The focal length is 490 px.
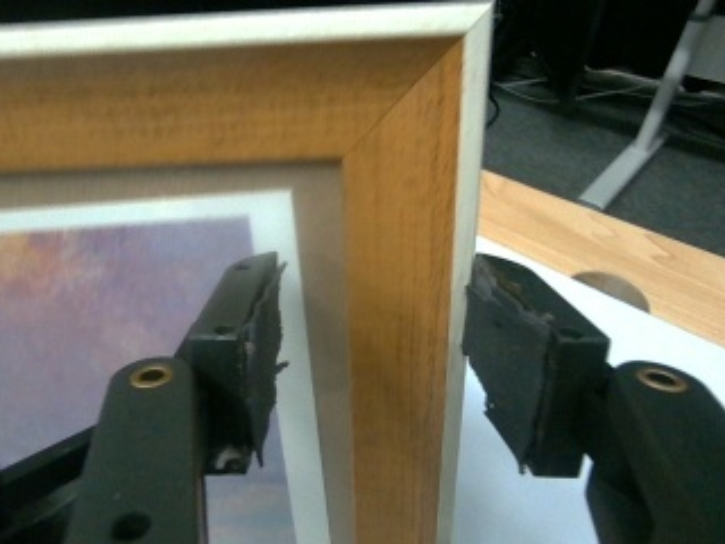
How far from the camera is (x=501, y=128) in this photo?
164.8cm

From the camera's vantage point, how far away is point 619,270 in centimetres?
33.9

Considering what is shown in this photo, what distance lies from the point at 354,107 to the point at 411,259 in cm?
3.0

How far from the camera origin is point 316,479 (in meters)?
0.127

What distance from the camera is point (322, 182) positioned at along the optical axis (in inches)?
3.57

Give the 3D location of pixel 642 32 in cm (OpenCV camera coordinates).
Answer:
(92.4, -79.4, 169.5)

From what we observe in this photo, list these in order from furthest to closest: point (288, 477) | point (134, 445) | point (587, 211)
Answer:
point (587, 211)
point (288, 477)
point (134, 445)

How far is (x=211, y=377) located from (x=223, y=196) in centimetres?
3.9

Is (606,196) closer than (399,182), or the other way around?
(399,182)

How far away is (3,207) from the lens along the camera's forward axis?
9.4cm

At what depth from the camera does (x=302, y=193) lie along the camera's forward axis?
3.64 inches

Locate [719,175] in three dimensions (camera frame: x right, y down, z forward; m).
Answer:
(1.013, -0.275, 1.473)

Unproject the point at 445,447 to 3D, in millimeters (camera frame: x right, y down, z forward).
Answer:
(18, 39, 112)

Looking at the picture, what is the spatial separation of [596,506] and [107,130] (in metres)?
0.098

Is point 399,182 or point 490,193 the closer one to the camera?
point 399,182

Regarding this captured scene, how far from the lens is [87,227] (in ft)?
0.324

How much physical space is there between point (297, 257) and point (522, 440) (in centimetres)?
5.2

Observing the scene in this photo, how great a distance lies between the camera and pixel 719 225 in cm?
131.3

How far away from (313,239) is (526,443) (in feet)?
0.168

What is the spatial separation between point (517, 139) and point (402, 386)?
162.7 centimetres

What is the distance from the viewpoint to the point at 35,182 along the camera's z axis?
9.1cm

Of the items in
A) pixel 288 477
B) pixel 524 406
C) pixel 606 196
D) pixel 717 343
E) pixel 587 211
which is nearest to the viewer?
pixel 524 406
